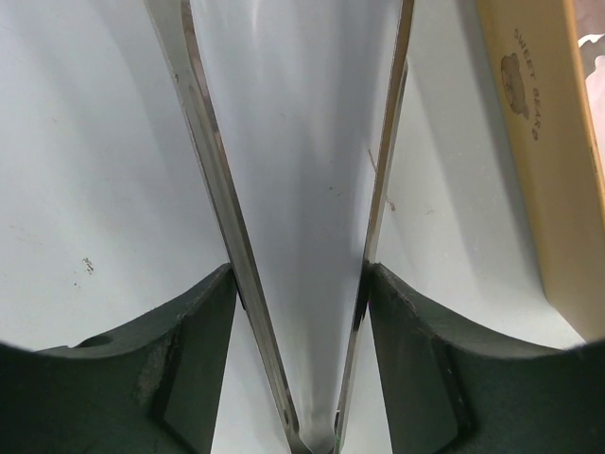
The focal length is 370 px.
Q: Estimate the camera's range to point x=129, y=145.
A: 0.15 m.
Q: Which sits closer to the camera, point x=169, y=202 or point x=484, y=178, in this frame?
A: Point x=484, y=178.
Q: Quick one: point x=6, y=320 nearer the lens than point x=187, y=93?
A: No.
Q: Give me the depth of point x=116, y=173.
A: 0.16 m.
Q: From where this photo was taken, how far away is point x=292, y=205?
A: 0.15 m.
